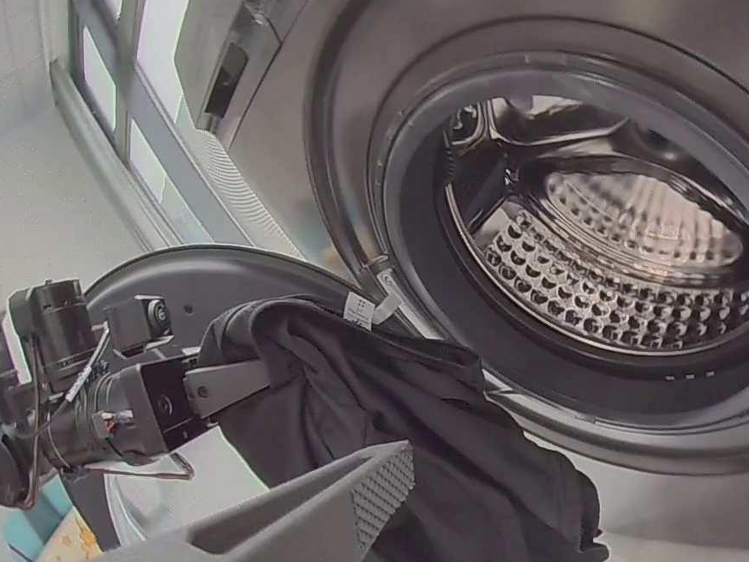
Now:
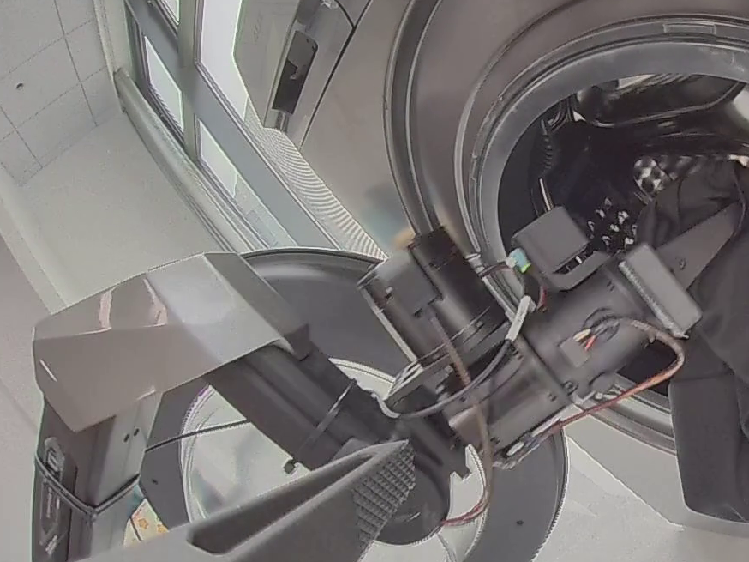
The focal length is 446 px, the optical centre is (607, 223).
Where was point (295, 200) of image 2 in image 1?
[218, 201]
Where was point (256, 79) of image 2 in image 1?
[192, 82]
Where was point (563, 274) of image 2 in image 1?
moved
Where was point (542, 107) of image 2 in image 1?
[434, 123]
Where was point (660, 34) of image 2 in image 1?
[525, 64]
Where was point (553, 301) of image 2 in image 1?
moved
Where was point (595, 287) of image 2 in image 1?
moved
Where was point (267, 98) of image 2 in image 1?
[201, 101]
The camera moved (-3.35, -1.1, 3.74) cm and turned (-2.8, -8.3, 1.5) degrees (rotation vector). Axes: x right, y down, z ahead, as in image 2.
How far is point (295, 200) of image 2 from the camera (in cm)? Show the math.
Match in image 1: (218, 201)
Lens distortion: too large to triangulate
Estimated depth ≈ 213.6 cm
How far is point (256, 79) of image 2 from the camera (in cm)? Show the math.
Match in image 1: (192, 82)
Lens distortion: too large to triangulate
Estimated depth ≈ 31.7 cm
